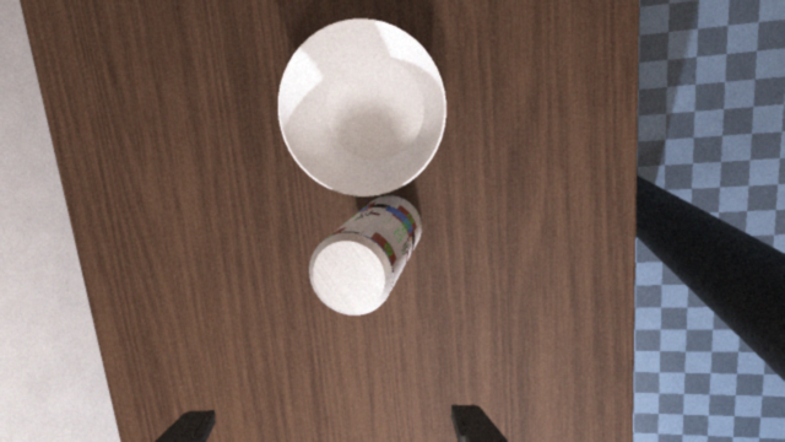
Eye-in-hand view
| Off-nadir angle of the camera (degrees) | 17 |
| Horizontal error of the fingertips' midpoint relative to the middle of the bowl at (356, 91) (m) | 0.098 |
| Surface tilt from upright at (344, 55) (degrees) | 33 |
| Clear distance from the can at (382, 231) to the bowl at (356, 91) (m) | 0.009 |
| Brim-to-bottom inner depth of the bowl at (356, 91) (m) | 0.046 |
